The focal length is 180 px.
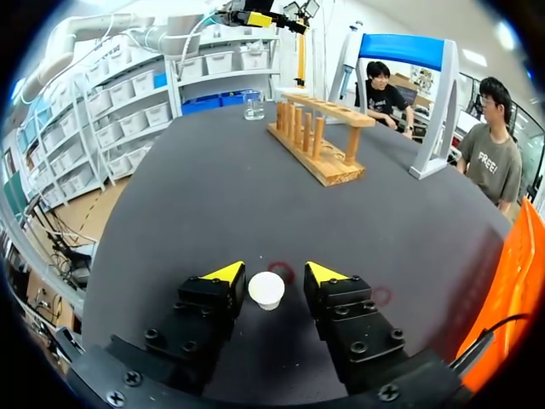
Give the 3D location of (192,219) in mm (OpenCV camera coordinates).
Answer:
(-90, 21, 179)

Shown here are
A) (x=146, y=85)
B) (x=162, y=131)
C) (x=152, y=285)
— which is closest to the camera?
(x=152, y=285)

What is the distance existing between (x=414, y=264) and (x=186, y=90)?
2.586 m

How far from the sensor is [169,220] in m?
0.178

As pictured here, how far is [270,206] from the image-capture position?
192mm

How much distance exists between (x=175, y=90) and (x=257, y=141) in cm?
174.7

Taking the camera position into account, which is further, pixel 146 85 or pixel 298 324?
pixel 146 85

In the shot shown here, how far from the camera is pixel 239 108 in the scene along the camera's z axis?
0.633m

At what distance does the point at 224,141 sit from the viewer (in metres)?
0.351

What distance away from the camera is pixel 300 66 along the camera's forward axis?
61.03 inches

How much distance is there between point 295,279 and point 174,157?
1.031ft

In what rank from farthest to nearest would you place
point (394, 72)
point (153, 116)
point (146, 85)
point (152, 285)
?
point (394, 72), point (153, 116), point (146, 85), point (152, 285)

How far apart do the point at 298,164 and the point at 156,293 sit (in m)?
0.242

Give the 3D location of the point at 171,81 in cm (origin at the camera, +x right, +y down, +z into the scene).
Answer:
(-105.2, -119.1, 129.3)

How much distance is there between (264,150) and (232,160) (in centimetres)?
6.0

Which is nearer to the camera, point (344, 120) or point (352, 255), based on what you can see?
point (352, 255)

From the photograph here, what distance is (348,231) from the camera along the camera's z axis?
6.34 inches

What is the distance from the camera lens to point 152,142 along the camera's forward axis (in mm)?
1693

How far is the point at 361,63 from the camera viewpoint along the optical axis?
0.343 meters

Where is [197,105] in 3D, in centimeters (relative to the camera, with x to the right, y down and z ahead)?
(-78.4, -94.9, 151.0)

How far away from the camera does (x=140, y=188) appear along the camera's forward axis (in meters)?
0.229

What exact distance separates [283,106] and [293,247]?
268mm

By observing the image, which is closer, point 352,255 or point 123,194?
point 352,255
